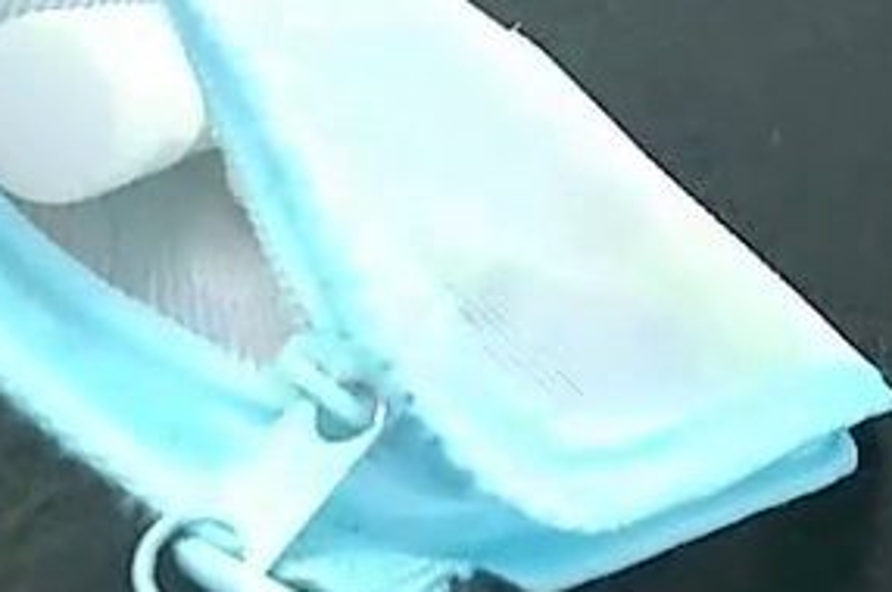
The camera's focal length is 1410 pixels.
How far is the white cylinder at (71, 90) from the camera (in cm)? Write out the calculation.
Real size ≈ 2.2 cm
Edge pixels: (40, 13), (111, 189)
Size in the image = √((111 − 40)² + (189 − 13)²) = 190 px
Distance = focal length × real size ÷ size in the image = 1410 × 2.2 ÷ 190 = 16.3 cm
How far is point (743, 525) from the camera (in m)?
0.268
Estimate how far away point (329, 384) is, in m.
0.134
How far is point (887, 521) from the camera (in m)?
0.274
